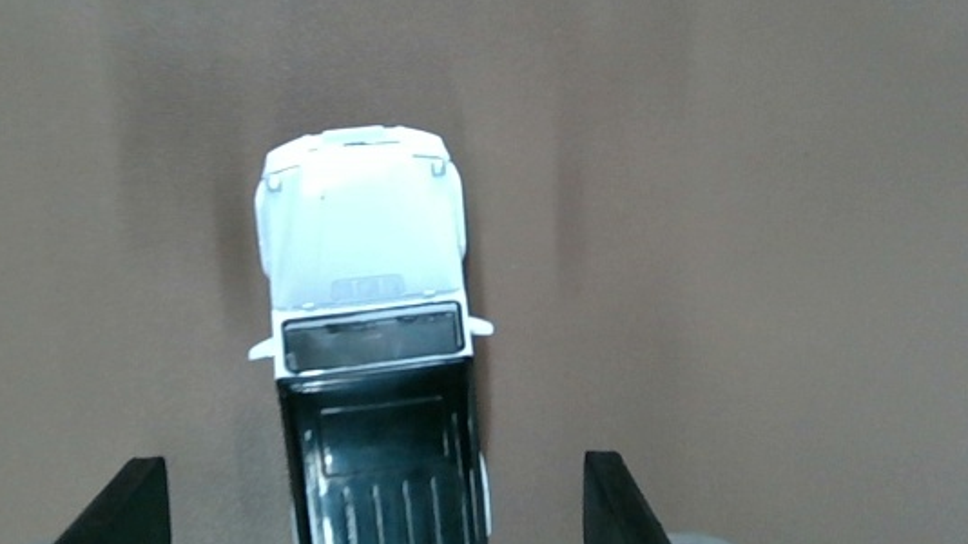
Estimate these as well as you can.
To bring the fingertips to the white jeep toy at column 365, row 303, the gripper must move 0 centimetres to the left, 4 centimetres up and 1 centimetre forward.
